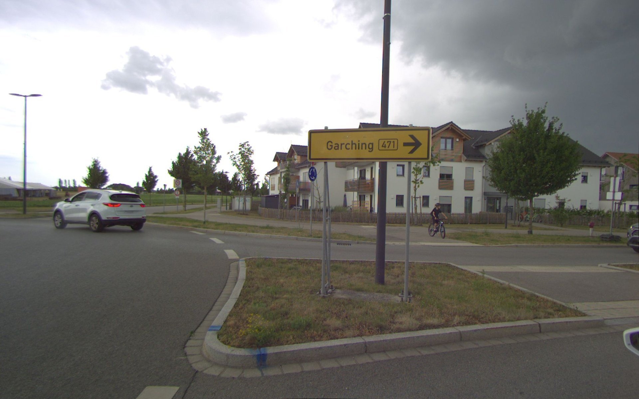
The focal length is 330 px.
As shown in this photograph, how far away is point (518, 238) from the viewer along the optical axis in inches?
551

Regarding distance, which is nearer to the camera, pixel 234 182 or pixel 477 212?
pixel 477 212

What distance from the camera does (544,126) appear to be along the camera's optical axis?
58.8 feet

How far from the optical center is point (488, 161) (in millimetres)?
19058

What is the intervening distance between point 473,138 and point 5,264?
127ft

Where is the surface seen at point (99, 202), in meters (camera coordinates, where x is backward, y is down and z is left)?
(-12.59, 0.04, 8.54)

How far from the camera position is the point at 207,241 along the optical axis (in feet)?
34.5

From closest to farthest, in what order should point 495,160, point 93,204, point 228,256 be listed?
point 228,256 < point 93,204 < point 495,160

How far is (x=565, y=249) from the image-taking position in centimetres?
1143

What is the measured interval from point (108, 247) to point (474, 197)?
3295 centimetres

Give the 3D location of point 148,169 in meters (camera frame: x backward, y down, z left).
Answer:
(-53.41, -5.03, 28.31)

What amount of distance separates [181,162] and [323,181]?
57.3ft

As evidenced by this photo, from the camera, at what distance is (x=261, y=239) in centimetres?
1143

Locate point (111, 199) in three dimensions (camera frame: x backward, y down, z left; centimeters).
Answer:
(-1245, -10, 797)

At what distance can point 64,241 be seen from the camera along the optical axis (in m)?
9.28

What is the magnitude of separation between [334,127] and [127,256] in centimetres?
573

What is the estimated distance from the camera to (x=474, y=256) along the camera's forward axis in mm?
9275

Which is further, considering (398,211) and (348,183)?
(348,183)

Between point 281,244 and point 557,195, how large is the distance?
36.7 meters

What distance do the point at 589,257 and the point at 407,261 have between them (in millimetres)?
6344

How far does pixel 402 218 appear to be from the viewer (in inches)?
1109

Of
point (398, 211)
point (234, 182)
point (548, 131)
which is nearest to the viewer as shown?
point (548, 131)

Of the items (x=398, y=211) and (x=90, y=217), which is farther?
(x=398, y=211)
